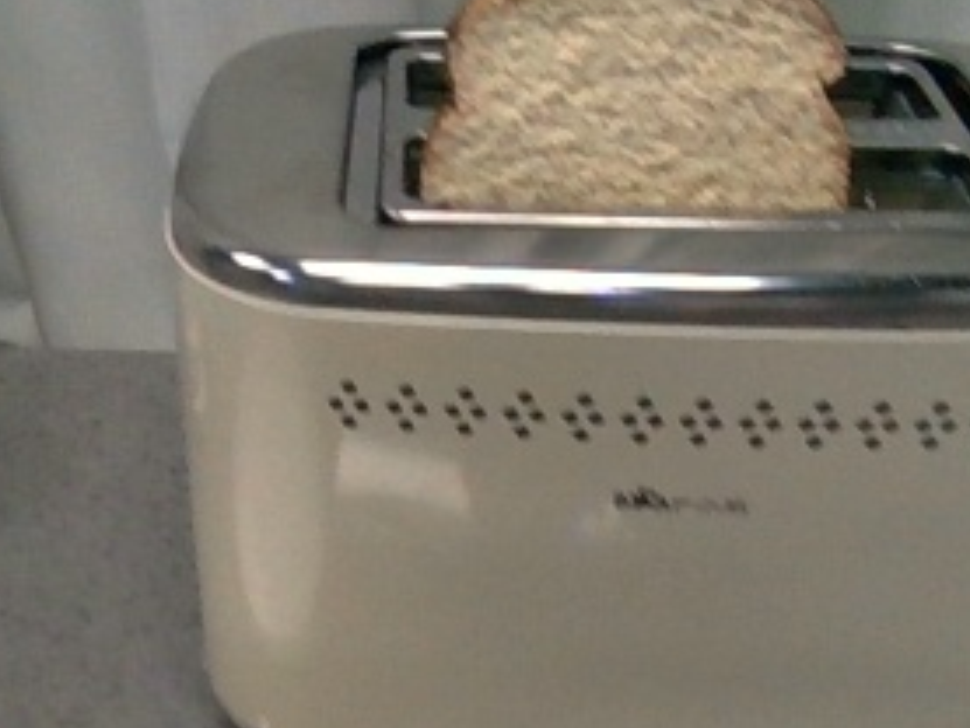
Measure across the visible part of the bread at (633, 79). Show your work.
Actual span ≈ 8.9 cm
Edges: (455, 76), (833, 83)
Span in pixels = √((833 − 455)² + (83 − 76)²) = 378 px
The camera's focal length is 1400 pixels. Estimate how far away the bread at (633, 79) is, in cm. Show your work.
Depth = focal length × actual span ÷ span in pixels = 1400 × 8.9 ÷ 378 = 33.0 cm
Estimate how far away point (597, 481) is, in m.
0.328
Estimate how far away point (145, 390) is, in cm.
58.6
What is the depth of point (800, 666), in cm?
36.6
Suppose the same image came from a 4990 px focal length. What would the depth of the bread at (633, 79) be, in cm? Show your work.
Depth = focal length × actual span ÷ span in pixels = 4990 × 8.9 ÷ 378 = 117.5 cm
